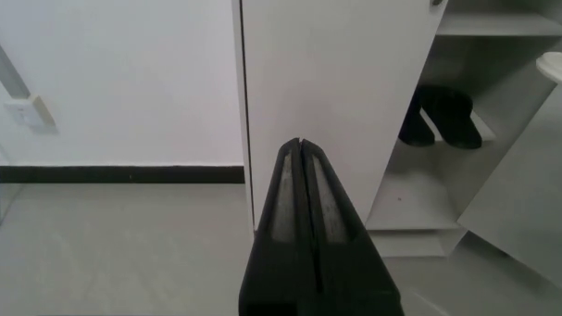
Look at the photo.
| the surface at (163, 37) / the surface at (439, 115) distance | 652 mm |
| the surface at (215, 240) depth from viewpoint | 867 mm |
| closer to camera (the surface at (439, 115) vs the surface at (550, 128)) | the surface at (550, 128) |
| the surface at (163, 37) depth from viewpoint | 693 mm |
